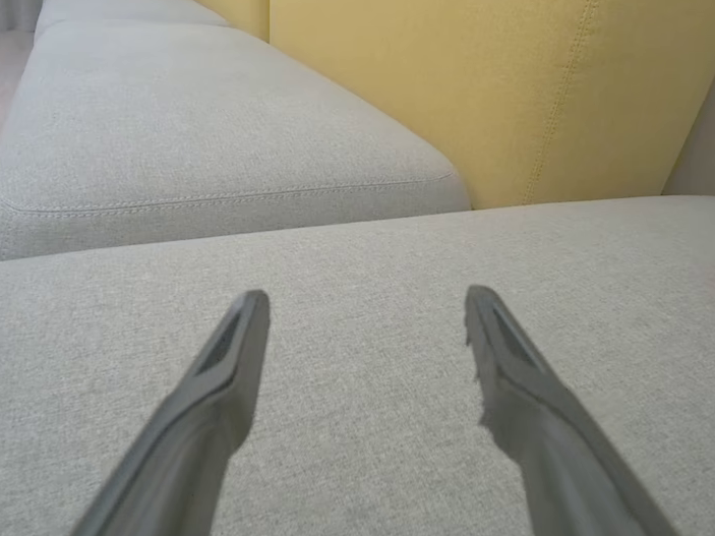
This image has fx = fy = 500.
(1) Is the distance from the camera to the yellow sofa backrest near (505, 35) greater than the distance to the surface at (591, 476)? Write 1 for yes and 0 for no.
Solution: 1
(2) Camera distance of the surface at (503, 141)? Write numbers in words.
Solution: Sixty-five centimetres.
(3) So which is further, the surface at (589, 4) or the surface at (16, 522)?
Solution: The surface at (589, 4).
(4) How far off is the yellow sofa backrest near (505, 35) from the surface at (16, 522)? Write numbers in words.
Solution: Sixty-seven centimetres.
(5) From where this photo was taken, how far away is the surface at (282, 182)? Write numbers in words.
Solution: Fifty-four centimetres.
(6) Camera distance of the surface at (601, 235)? Write numbers in words.
Solution: Forty-one centimetres.
